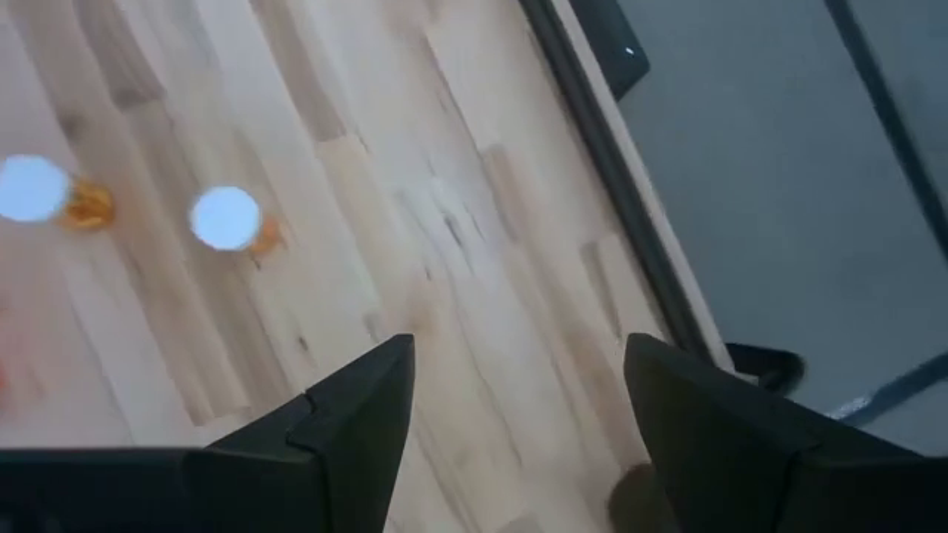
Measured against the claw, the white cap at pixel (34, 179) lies left.
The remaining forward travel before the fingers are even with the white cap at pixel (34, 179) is 0.220 m.
